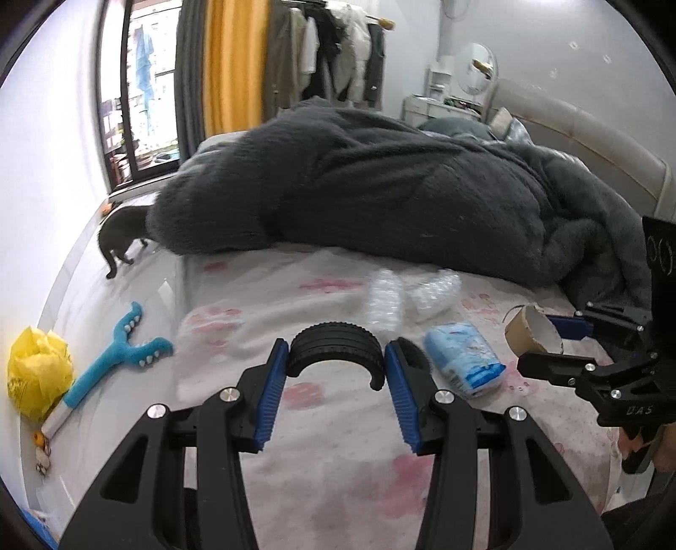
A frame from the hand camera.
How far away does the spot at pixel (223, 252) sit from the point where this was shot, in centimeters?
About 29 centimeters.
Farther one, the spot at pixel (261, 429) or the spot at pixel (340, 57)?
That would be the spot at pixel (340, 57).
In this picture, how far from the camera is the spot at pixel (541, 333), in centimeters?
Estimated at 14 centimeters.
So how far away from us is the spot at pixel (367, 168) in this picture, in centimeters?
It's about 27 centimeters away.
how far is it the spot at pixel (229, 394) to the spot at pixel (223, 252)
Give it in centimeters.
approx 25 centimeters
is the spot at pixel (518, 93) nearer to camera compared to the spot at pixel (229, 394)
No
